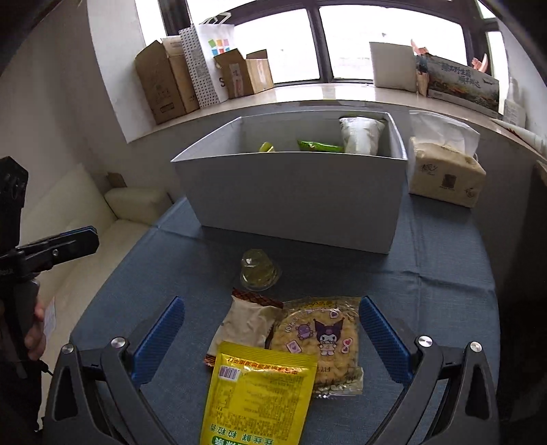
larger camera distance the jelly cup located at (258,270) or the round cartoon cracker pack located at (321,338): the jelly cup
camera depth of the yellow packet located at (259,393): 0.130 meters
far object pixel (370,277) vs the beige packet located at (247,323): pixel (370,277)
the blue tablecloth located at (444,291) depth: 0.165 meters
